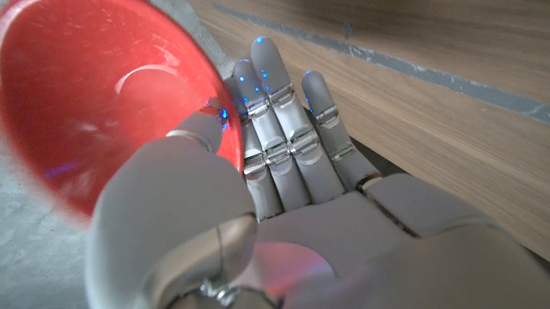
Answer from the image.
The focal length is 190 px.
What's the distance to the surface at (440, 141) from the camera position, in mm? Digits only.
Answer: 268
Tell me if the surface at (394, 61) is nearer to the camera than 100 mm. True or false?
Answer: False
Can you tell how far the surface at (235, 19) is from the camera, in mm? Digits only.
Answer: 458
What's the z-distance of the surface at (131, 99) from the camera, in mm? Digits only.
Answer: 158
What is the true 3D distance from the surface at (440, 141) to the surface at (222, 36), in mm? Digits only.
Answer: 650
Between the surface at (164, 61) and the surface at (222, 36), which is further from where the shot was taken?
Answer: surface at (222, 36)
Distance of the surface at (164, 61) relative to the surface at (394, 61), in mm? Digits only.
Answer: 241
